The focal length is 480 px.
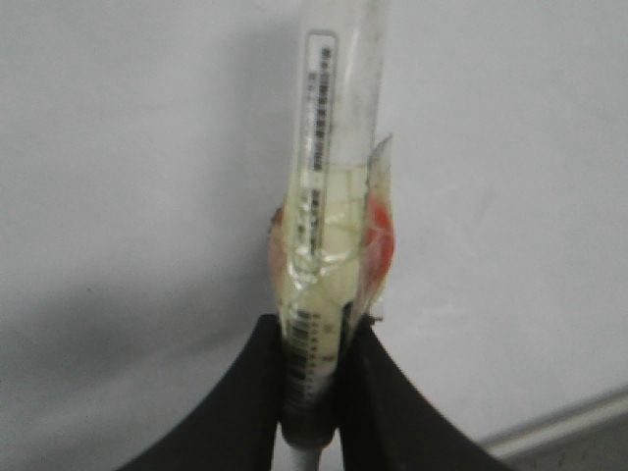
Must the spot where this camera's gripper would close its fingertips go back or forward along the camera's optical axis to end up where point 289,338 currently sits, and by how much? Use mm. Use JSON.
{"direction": "back", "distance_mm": 18}

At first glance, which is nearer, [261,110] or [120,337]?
[261,110]

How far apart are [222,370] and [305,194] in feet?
0.374

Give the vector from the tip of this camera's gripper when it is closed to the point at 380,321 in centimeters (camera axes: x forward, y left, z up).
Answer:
(6.8, -2.5, -0.7)

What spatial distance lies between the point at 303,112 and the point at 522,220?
4.88 inches

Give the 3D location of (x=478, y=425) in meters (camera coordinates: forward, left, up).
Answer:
(0.226, -0.076, -0.097)

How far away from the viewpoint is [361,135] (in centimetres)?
8.4

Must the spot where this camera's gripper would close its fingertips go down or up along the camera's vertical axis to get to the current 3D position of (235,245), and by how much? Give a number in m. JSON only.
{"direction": "up", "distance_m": 0.023}

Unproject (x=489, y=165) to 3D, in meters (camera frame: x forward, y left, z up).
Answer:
(0.164, -0.059, 0.017)

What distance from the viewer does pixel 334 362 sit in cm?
9.9

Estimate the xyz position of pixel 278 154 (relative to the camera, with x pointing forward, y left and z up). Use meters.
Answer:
(0.145, 0.011, 0.018)

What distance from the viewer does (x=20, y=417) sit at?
168 mm

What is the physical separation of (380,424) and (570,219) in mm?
143

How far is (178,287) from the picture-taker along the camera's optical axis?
159 mm

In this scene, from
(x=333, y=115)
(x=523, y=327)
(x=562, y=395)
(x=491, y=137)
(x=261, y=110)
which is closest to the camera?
(x=333, y=115)

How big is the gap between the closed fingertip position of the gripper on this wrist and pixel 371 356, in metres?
0.026

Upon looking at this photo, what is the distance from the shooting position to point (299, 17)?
0.130m

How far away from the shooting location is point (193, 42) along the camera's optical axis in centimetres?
12.5

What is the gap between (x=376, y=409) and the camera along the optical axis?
7.7cm

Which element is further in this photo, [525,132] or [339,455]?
[339,455]

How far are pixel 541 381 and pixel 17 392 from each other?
0.695 ft

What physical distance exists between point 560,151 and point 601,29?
39mm

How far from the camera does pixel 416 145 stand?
155mm

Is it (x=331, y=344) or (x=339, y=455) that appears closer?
(x=331, y=344)

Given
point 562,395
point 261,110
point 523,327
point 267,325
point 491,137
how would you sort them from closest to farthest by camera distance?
point 267,325
point 261,110
point 491,137
point 523,327
point 562,395

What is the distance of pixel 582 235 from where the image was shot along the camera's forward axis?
188mm

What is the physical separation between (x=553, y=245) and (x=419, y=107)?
8.3 cm
